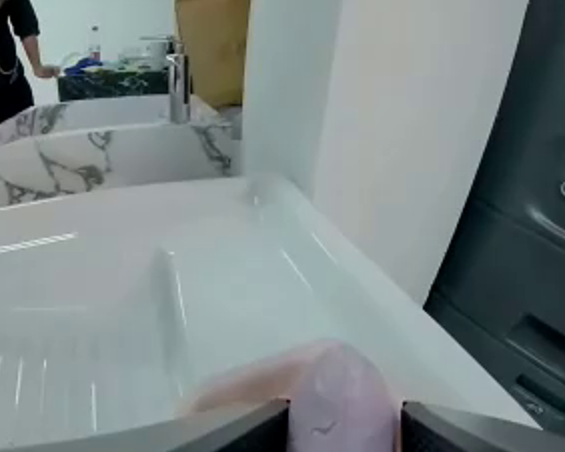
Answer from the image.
Of the surface at column 497, row 375 and the surface at column 135, row 83, which is a longer way from the camera?

the surface at column 135, row 83

Of the surface at column 235, row 131 and the surface at column 231, row 419, which is a longer way from the camera?

the surface at column 235, row 131

Of the surface at column 137, row 153 and the surface at column 309, row 281, which is a longer way from the camera?

the surface at column 137, row 153

